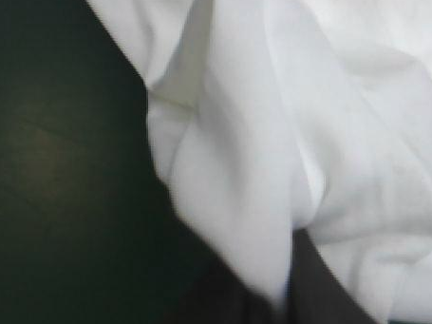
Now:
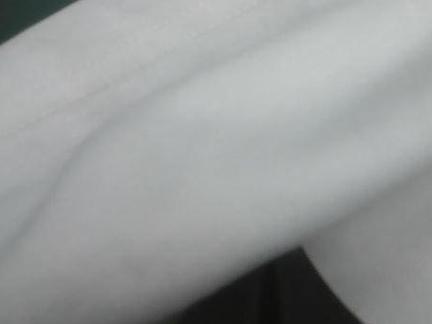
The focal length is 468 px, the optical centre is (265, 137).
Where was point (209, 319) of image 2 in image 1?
on the gripper
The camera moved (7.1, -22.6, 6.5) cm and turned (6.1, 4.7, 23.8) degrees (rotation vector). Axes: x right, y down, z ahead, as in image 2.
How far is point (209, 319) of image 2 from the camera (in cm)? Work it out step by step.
In image 1: it moves with the camera, so can't triangulate
Depth by eye ≈ 7.6 cm
